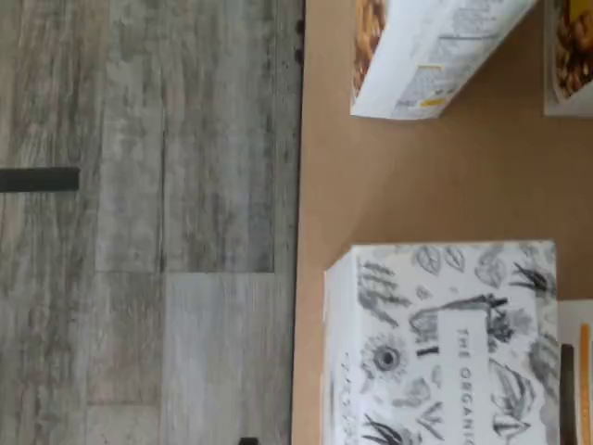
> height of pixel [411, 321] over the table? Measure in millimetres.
Its height is 183 millimetres.
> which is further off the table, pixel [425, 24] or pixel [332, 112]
Pixel [425, 24] is higher.
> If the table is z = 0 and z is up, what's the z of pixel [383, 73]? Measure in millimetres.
It's 77 millimetres up.
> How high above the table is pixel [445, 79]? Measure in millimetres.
Its height is 72 millimetres.
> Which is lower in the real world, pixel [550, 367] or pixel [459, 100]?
Pixel [459, 100] is lower.
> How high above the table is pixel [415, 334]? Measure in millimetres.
Its height is 184 millimetres.
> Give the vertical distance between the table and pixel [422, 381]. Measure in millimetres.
Its height is 185 millimetres.
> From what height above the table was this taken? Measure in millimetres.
It's 355 millimetres up.
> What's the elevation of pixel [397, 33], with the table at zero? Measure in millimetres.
Its height is 120 millimetres.
